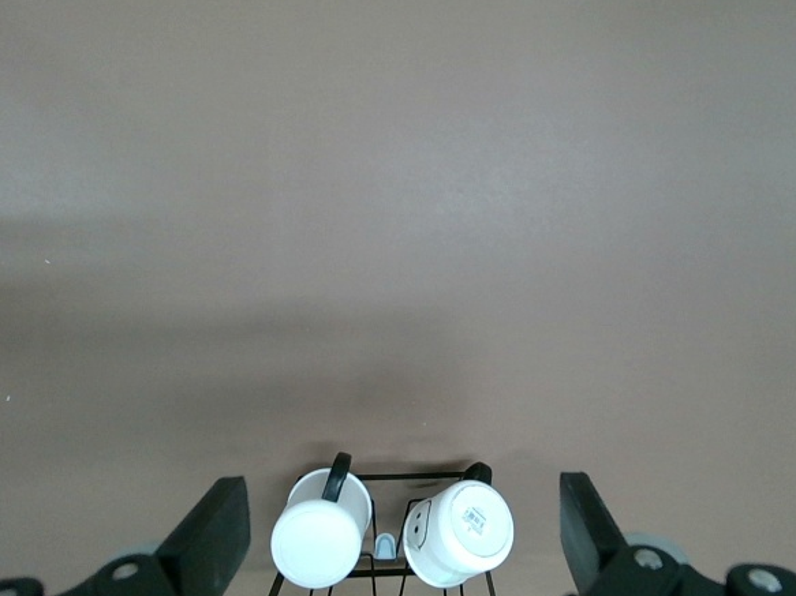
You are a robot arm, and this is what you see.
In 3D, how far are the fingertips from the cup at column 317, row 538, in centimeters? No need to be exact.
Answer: Around 40 centimeters, I'd say.
